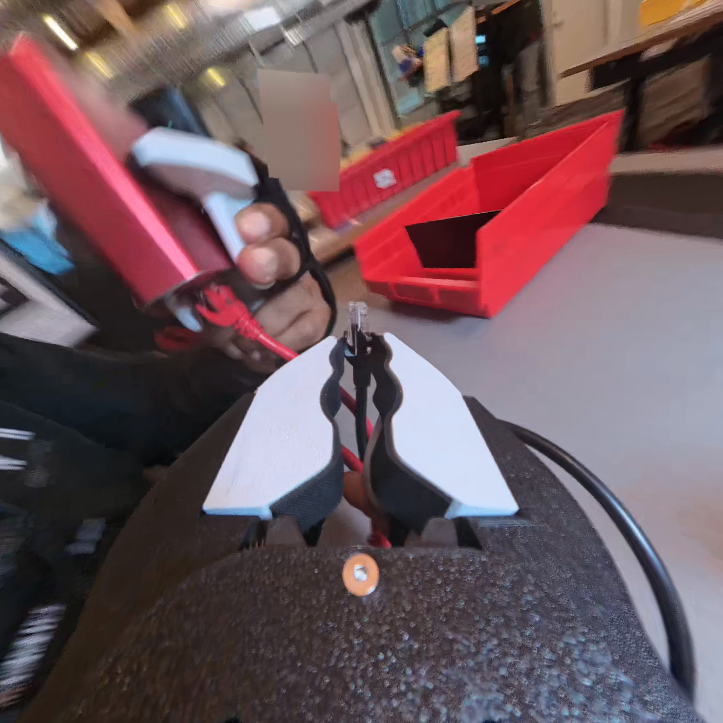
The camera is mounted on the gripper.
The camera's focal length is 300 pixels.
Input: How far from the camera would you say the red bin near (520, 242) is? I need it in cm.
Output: 31.6 centimetres
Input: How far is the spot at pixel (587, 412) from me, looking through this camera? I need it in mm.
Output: 213 millimetres
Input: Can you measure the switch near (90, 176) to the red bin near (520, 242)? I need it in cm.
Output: 34.2 centimetres
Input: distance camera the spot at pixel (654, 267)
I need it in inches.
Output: 11.4 inches
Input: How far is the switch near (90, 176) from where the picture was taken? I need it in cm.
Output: 8.3 centimetres
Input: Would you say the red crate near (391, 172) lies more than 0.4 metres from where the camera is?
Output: yes
